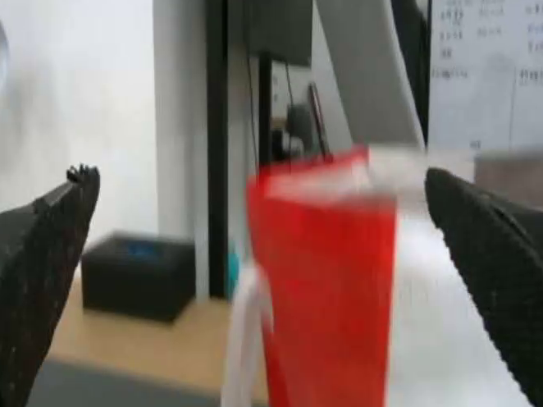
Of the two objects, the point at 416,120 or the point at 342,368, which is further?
the point at 416,120

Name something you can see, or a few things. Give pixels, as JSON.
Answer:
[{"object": "bag", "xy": [331, 304]}]

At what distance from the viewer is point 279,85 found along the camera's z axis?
8.657 ft

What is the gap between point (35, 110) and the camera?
87.1 centimetres

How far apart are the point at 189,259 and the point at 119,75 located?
334 millimetres

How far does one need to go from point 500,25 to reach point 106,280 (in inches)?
95.28

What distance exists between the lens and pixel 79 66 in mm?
834

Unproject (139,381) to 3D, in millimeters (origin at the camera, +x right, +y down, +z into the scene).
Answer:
(-202, 203, 600)

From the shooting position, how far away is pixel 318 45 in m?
2.738

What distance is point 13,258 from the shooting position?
3.15 inches

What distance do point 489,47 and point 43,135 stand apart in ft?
7.804

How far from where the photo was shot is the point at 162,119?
0.848m

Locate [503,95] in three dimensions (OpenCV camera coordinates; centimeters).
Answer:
(133.1, -47.2, 240.5)

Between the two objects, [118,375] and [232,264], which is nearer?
[118,375]

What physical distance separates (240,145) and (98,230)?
1.734ft

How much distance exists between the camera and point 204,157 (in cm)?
105.0

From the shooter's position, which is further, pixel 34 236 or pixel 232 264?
pixel 232 264

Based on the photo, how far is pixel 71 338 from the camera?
68.9 cm
